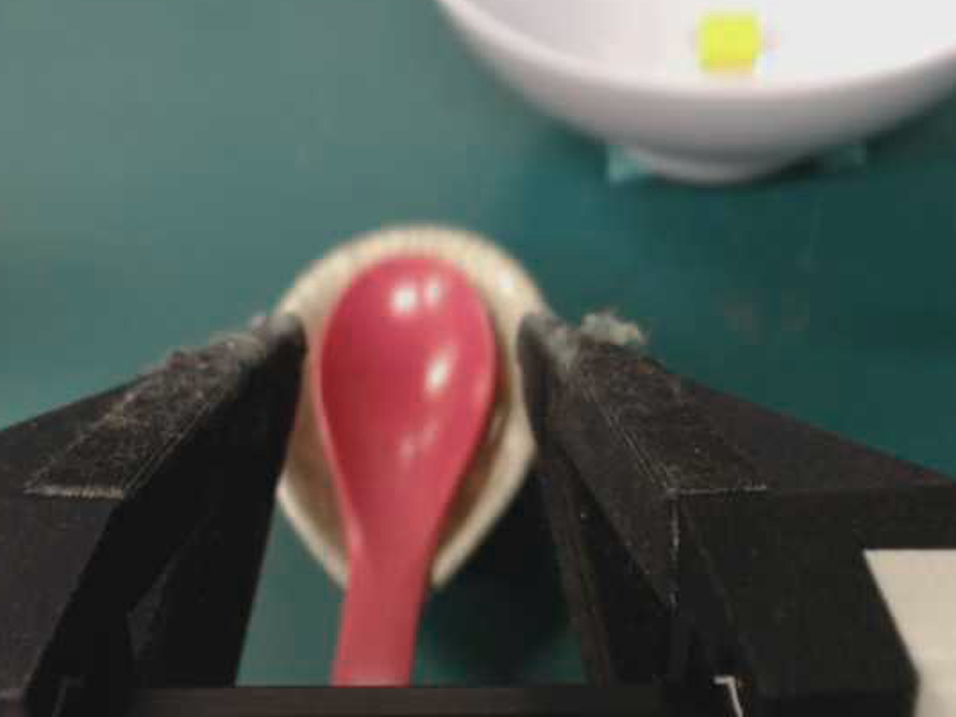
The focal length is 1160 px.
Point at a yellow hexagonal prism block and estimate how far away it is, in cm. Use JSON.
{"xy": [728, 38], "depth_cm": 31.0}
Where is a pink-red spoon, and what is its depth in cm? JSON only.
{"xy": [404, 378], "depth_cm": 25.2}
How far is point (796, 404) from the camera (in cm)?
26.2
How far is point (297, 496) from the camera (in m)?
0.236
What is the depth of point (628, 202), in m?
0.308
